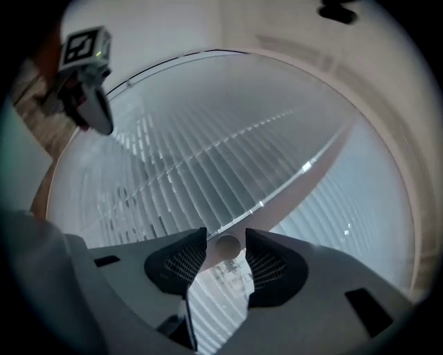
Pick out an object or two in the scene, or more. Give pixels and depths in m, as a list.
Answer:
- small round knob (228, 246): 0.107 m

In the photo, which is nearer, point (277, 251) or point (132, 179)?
point (277, 251)

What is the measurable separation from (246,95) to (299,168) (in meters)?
0.281

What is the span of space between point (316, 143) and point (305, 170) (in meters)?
0.110

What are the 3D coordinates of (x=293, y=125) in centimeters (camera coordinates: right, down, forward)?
(18.7, -13.3, 22.7)

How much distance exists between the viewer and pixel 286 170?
0.574ft

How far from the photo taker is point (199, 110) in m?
0.263

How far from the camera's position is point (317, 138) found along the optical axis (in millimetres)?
204

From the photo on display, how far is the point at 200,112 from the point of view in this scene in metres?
0.260

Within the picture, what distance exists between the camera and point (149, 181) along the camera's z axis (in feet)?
0.596

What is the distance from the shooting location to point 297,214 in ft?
0.456

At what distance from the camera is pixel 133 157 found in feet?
0.687

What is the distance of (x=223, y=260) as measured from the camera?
0.111m

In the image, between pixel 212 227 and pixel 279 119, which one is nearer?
pixel 212 227

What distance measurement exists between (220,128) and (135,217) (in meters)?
0.254

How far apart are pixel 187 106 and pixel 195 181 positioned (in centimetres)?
24.8

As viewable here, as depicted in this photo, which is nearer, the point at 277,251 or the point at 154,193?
the point at 277,251

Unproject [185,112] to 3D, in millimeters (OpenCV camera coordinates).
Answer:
(-107, -184, 264)
